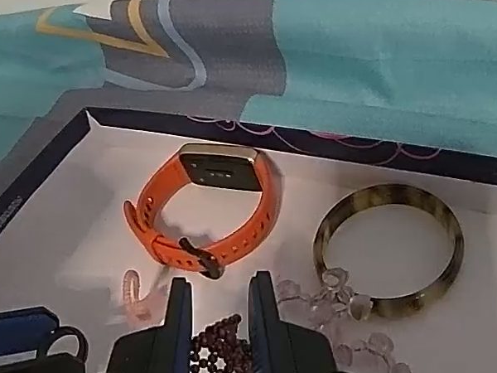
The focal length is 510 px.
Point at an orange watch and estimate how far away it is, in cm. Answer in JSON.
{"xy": [202, 164], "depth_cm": 24.5}
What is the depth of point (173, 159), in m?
0.249
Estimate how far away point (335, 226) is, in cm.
21.1
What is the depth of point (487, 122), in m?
0.246
